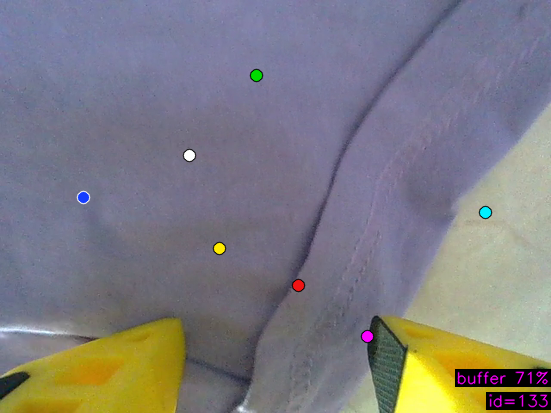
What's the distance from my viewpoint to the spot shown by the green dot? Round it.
8 cm
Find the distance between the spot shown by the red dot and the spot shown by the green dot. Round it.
6 cm
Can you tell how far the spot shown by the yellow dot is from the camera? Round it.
9 cm
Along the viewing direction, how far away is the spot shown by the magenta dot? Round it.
10 cm
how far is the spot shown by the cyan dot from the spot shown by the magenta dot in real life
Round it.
5 cm
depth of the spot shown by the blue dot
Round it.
8 cm
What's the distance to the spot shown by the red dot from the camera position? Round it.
10 cm
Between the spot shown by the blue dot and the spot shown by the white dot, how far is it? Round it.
3 cm
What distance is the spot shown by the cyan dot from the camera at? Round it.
10 cm
